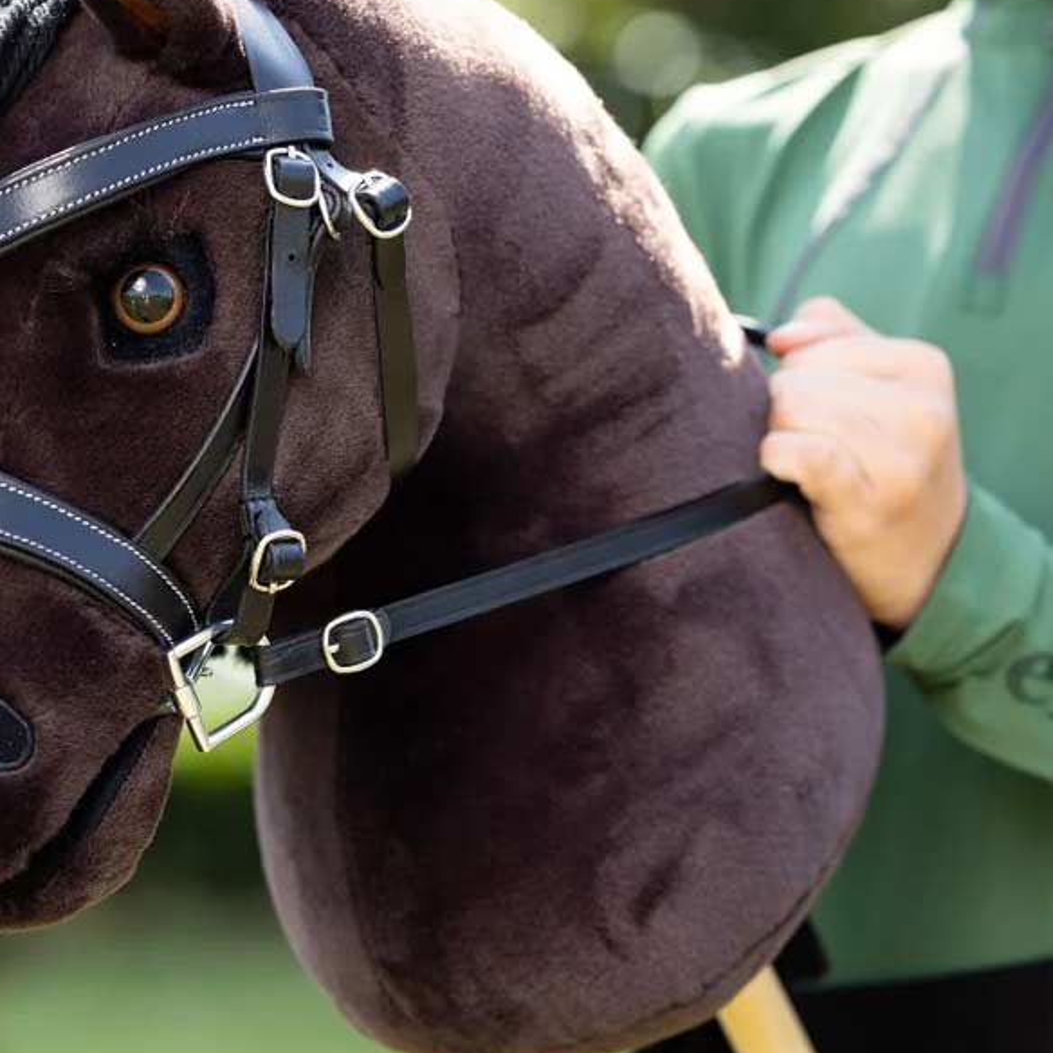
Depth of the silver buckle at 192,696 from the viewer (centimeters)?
approx. 108.8 centimeters

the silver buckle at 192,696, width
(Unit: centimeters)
approx. 3.2 centimeters

